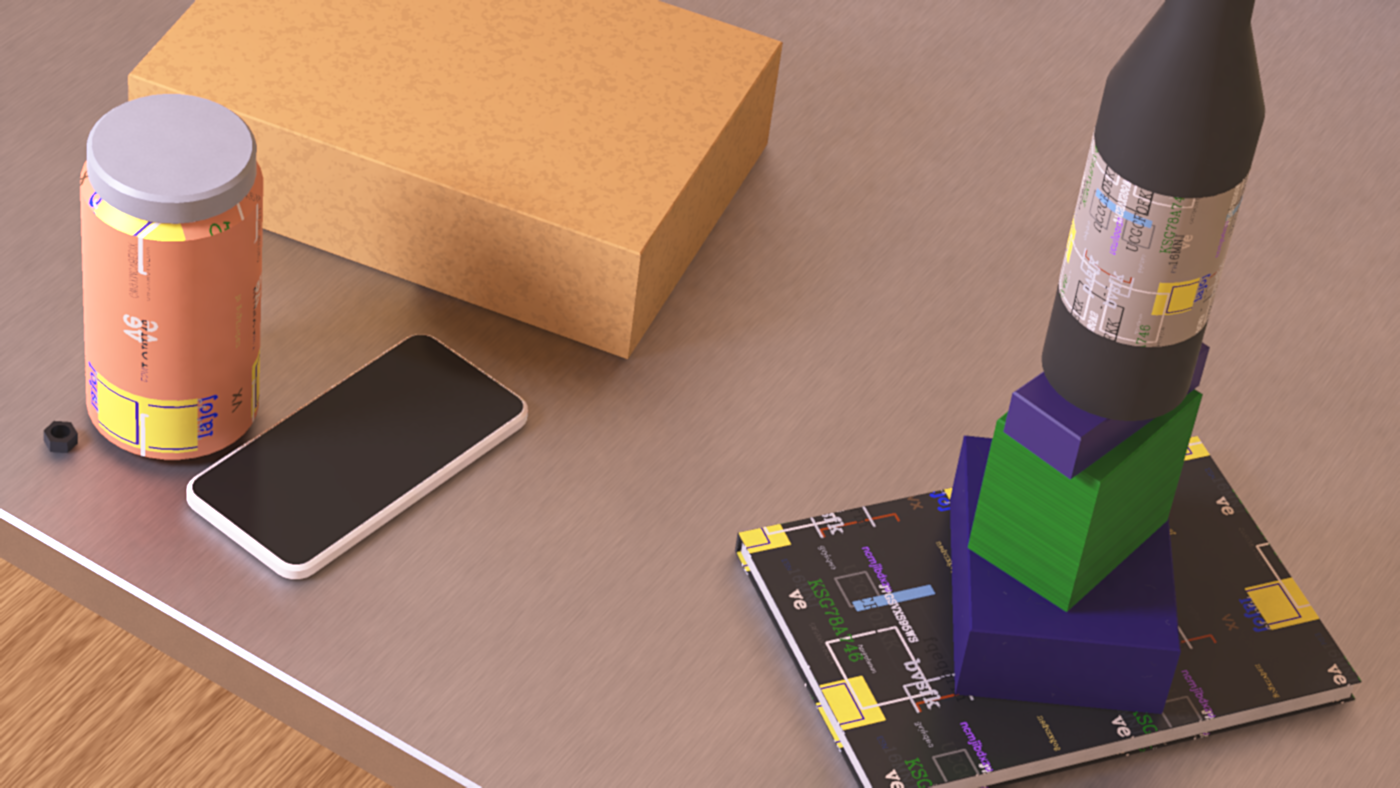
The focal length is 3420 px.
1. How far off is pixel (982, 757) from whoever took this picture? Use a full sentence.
The estimated depth of pixel (982, 757) from the camera is 4.6 ft.
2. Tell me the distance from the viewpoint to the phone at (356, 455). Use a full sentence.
The distance between the camera and the phone at (356, 455) comes out to 4.9 ft.
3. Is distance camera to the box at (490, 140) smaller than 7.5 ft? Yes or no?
Yes.
